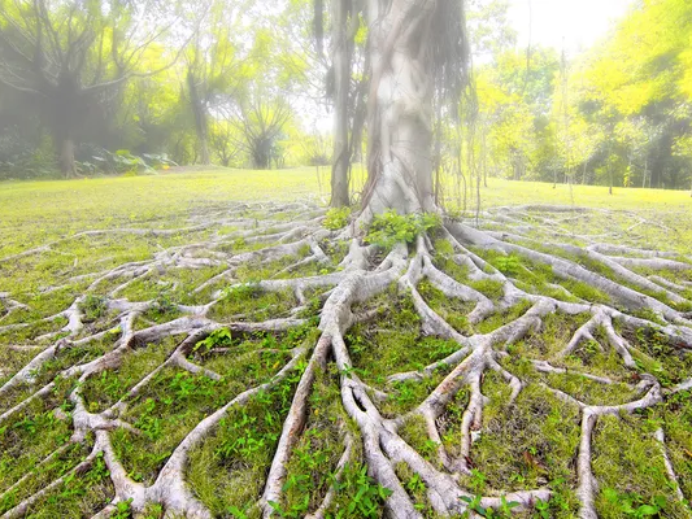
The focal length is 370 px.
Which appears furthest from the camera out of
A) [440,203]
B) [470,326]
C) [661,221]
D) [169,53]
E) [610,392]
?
[169,53]

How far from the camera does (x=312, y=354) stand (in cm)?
275

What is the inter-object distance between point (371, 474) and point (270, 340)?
143 centimetres

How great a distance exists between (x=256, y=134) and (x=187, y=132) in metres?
5.70

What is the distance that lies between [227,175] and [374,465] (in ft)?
69.8

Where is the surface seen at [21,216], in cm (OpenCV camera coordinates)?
(-821, -110, 953)

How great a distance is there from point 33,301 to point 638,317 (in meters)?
6.20

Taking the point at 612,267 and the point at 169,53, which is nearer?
the point at 612,267

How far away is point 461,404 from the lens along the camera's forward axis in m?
2.41

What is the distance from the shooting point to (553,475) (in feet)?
6.22

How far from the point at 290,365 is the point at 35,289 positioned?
3.69 m

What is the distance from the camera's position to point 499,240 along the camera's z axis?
5037 mm

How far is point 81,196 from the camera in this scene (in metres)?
13.3

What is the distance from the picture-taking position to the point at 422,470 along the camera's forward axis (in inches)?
72.6

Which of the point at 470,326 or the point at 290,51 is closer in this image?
the point at 470,326

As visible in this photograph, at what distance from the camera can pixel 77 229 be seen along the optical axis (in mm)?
7757

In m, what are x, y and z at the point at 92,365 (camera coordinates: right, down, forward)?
(-1.93, 0.81, 2.86)

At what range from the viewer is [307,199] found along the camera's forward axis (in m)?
11.1

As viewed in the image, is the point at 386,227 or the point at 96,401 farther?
the point at 386,227

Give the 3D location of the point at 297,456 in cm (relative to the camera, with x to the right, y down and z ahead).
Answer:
(-26, 108, 202)

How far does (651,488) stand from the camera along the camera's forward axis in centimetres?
179

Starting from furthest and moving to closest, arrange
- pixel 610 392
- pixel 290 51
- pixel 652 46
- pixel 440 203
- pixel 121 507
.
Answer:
pixel 290 51 → pixel 652 46 → pixel 440 203 → pixel 610 392 → pixel 121 507

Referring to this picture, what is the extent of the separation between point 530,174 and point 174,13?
29.7 m
